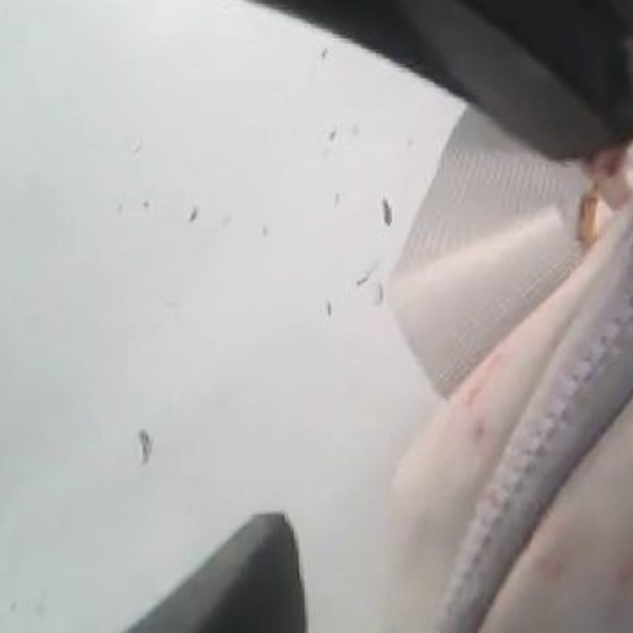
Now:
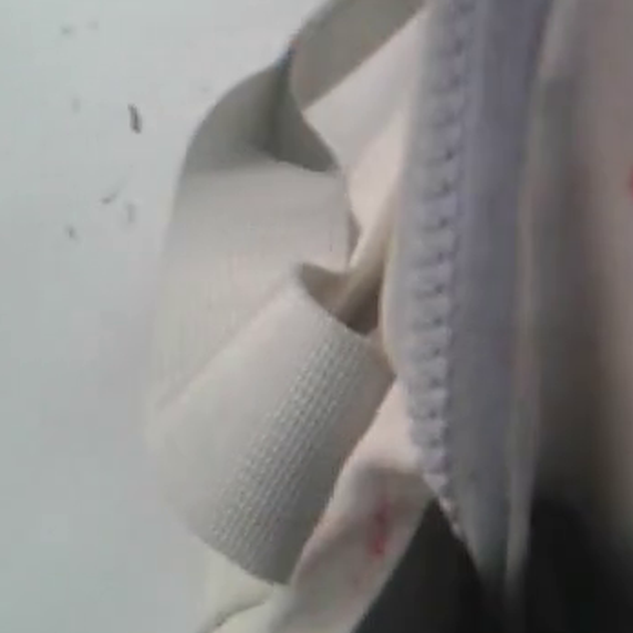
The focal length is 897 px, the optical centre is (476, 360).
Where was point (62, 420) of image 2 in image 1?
[316, 494]
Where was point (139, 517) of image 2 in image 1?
[376, 587]
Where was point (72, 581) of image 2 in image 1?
out of view
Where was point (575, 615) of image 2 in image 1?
on the gripper
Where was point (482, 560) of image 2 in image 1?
on the gripper
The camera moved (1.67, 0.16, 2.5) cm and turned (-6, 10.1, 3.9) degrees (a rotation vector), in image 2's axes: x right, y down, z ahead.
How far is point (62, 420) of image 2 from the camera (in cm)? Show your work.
In image 1: (316, 494)
Lens distortion: small
Without the rotation = (316, 494) rotated by (6, -10.1, -3.9) degrees = (155, 419)
Shift in x = 155 - 62 = 93 px
Pixels from centre = 155 - 476 = -321 px
Depth = (focal length * move right - pixels from centre * move ahead) / shift = (897 * 1.67 - (-321) * 2.5) / 93 = (1497.99 - (-802.5)) / 93 = 2300.49 / 93 = 24.7 cm
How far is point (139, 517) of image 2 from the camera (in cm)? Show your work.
In image 1: (376, 587)
Lens distortion: small
Without the rotation = (376, 587) rotated by (6, -10.1, -3.9) degrees = (228, 507)
Shift in x = 228 - 139 = 89 px
Pixels from centre = 228 - 476 = -248 px
Depth = (focal length * move right - pixels from centre * move ahead) / shift = (897 * 1.67 - (-248) * 2.5) / 89 = (1497.99 - (-620)) / 89 = 2117.99 / 89 = 23.8 cm
